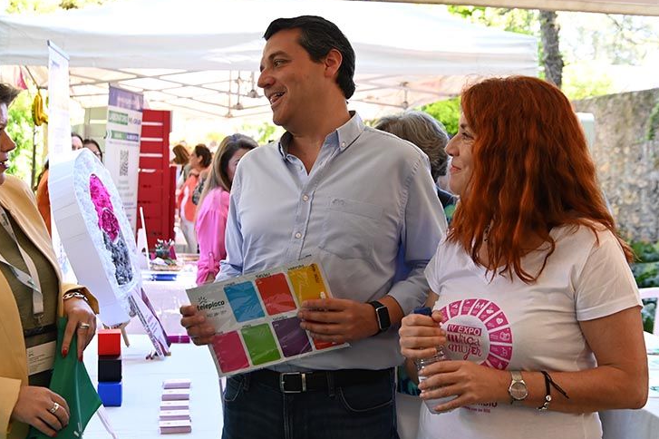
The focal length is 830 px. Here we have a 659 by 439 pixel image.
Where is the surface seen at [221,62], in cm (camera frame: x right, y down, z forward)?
(-70, -103, 538)

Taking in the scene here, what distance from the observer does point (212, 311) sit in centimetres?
199

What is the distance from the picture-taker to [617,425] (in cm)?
315

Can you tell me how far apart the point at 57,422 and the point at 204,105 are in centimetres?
962

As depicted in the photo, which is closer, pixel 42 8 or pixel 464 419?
pixel 464 419

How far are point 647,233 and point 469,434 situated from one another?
8420 mm

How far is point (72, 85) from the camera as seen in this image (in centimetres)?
846

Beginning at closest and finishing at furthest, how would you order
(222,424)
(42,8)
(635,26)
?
(222,424)
(42,8)
(635,26)

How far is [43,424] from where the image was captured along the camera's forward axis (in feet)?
5.54

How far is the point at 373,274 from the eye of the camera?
6.96 ft

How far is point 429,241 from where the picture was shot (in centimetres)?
217

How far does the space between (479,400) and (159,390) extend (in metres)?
1.57

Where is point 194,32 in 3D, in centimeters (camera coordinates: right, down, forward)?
(-84, -116, 512)

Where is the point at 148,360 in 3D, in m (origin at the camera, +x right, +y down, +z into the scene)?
(-0.72, 0.56, 3.32)

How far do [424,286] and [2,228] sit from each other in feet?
3.39

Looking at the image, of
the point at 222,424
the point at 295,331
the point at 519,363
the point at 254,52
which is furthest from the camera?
the point at 254,52

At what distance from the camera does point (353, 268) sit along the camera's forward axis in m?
2.09

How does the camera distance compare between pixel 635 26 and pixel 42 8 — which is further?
pixel 635 26

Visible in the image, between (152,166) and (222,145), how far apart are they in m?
2.27

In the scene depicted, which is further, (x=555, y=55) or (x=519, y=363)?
(x=555, y=55)

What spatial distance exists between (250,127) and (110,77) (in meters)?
24.2

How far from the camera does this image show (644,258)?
9.11 meters

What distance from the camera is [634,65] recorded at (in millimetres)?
24183
